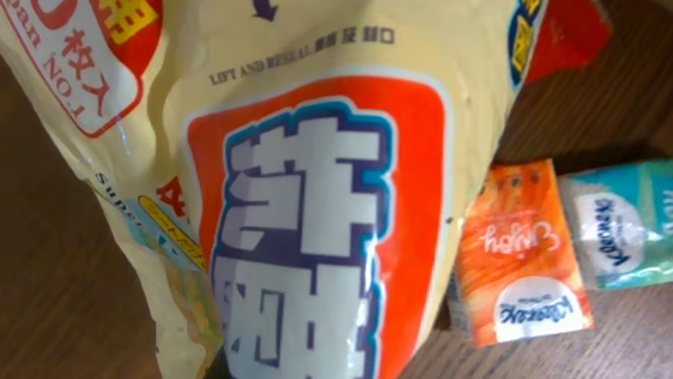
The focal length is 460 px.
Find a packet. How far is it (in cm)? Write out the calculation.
Location: (516, 296)
Edges: (495, 167), (524, 337)
Size in pixels = √((524 - 495)² + (337 - 167)²) = 172 px
True size ≈ 7.2 cm
Depth = focal length × true size / size in pixels = 460 × 7.2 / 172 = 19.3 cm
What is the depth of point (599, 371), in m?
0.212
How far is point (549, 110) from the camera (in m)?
0.233
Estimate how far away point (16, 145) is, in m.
0.237
